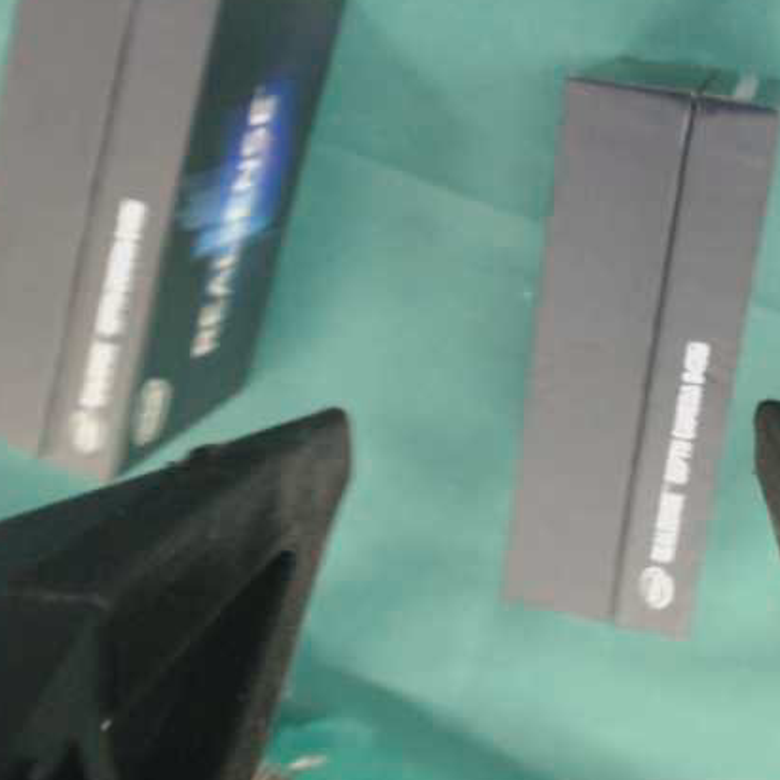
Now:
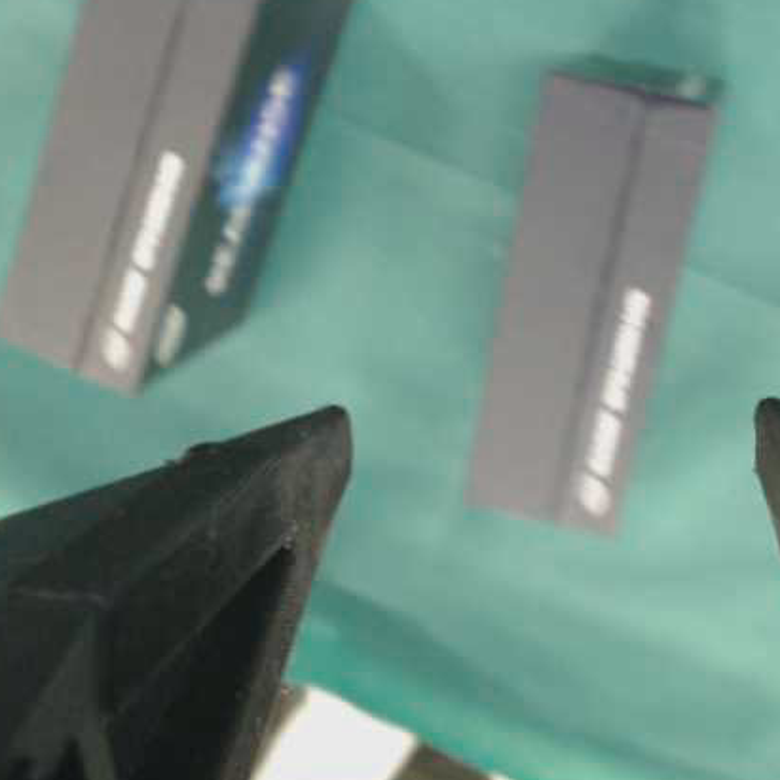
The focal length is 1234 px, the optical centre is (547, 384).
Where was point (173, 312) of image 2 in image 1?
[152, 385]
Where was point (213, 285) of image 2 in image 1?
[200, 350]
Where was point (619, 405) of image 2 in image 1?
[681, 479]
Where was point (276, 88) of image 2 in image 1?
[257, 117]
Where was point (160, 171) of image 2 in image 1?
[120, 221]
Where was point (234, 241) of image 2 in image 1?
[221, 297]
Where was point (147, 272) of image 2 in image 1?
[114, 341]
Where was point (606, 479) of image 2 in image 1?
[669, 567]
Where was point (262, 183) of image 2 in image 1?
[250, 227]
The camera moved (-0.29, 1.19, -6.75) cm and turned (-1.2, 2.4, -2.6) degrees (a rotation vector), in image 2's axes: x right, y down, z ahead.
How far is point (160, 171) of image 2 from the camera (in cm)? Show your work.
Same point in image 1: (120, 221)
Lens distortion: small
Without the rotation = (120, 221) rotated by (1.2, -2.4, 2.6) degrees = (68, 171)
Parallax in x = 68 - 160 = -92 px
Pixels from centre = 68 - 547 = -479 px
Depth = (focal length * move right - pixels from centre * move ahead) / parallax = (1234 * (-0.29) - (-479) * (-6.75)) / (-92) = (-357.86 - 3233.25) / (-92) = -3591.11 / (-92) = 39.0 cm
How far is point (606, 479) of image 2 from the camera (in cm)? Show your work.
Same point in image 1: (669, 567)
Lens distortion: small
Without the rotation = (669, 567) rotated by (1.2, -2.4, 2.6) degrees = (609, 544)
Parallax in y = 544 - 479 = 65 px
Pixels from centre = 544 - 384 = 160 px
Depth = (focal length * move down - pixels from centre * move ahead) / parallax = (1234 * 1.19 - 160 * (-6.75)) / 65 = (1468.46 - (-1080)) / 65 = 2548.46 / 65 = 39.2 cm
